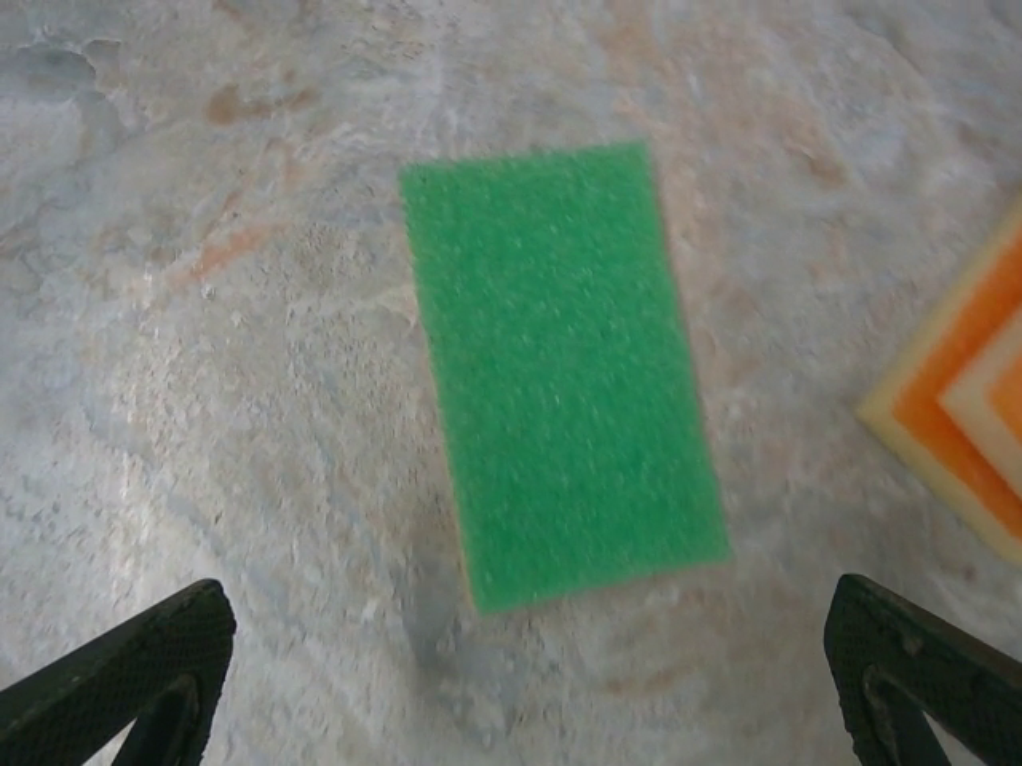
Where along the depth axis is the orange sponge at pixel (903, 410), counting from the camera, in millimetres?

175 mm

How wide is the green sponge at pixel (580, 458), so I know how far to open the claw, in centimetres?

7.4 cm

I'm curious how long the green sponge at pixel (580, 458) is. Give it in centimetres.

12.4 cm

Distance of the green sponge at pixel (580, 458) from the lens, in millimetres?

173 mm

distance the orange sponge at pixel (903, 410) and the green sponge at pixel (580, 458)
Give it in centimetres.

9.2 cm

